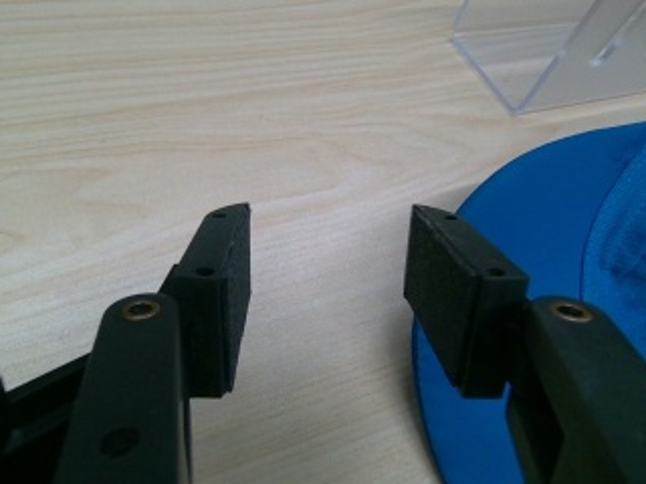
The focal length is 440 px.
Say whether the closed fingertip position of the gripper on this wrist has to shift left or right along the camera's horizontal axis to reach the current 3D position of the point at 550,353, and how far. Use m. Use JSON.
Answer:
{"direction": "right", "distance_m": 0.030}

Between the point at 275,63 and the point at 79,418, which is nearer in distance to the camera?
the point at 79,418

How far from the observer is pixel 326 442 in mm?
129

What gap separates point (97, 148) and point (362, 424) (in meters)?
0.140

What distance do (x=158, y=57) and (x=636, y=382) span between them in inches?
8.29

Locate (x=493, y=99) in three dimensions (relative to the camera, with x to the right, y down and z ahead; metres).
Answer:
(0.088, -0.073, 0.230)

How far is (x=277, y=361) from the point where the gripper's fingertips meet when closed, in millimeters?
48

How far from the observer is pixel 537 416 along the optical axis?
2.84 inches

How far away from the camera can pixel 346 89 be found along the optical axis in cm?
21.2

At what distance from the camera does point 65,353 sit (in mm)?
126

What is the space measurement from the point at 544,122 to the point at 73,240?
0.223 metres

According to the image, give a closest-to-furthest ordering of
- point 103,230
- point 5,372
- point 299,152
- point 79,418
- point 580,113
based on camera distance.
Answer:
point 79,418 → point 5,372 → point 103,230 → point 299,152 → point 580,113

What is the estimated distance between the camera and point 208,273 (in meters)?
0.080

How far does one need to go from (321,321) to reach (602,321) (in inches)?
3.52

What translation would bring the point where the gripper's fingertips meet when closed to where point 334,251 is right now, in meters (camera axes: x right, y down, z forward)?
(0.000, 0.001, 0.052)

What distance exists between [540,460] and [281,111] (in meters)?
0.166

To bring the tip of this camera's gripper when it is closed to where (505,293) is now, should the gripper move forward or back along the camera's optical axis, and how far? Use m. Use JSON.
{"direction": "back", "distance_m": 0.032}

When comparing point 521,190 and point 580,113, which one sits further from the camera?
point 580,113

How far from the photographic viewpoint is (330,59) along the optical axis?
0.222 m

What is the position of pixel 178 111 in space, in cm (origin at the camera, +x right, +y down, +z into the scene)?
(-6.2, -5.6, 18.4)

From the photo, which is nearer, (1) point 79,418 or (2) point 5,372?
(1) point 79,418

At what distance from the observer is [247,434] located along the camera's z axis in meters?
0.125

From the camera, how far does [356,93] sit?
0.212 metres

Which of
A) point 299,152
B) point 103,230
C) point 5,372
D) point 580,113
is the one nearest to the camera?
point 5,372

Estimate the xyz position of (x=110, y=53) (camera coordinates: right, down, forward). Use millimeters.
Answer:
(-98, -87, 195)

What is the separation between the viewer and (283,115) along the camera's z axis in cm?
19.5
